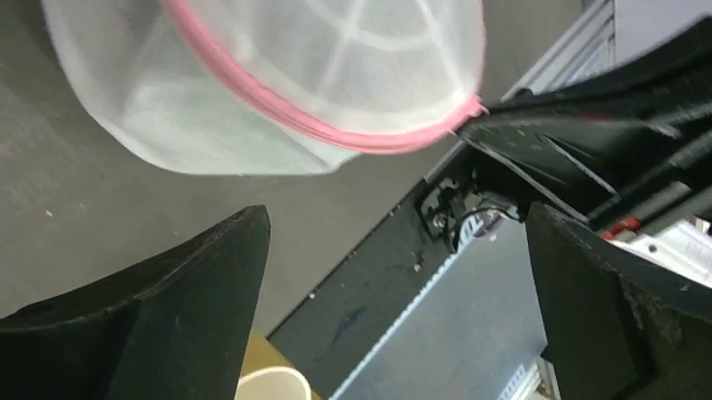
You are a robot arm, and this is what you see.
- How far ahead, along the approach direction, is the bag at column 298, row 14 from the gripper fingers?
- 7.3 centimetres.
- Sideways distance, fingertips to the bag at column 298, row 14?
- Left: 3.6 centimetres.
